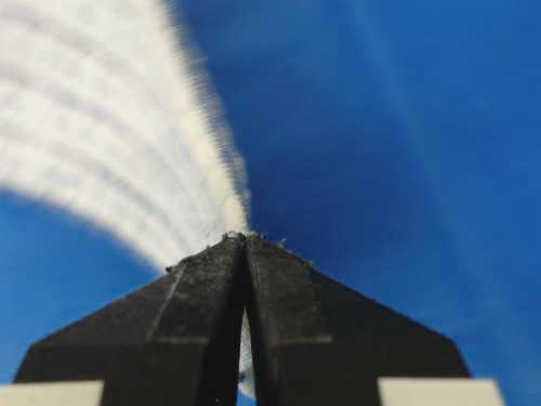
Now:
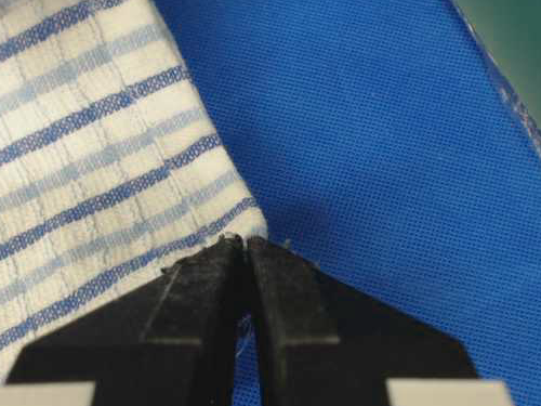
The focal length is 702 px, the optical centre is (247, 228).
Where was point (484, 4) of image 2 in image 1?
out of view
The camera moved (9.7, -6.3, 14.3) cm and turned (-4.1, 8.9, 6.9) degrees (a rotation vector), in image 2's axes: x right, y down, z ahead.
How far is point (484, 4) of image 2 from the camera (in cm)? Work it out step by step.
Same point in image 1: out of view, so can't triangulate
Depth: about 23.8 cm
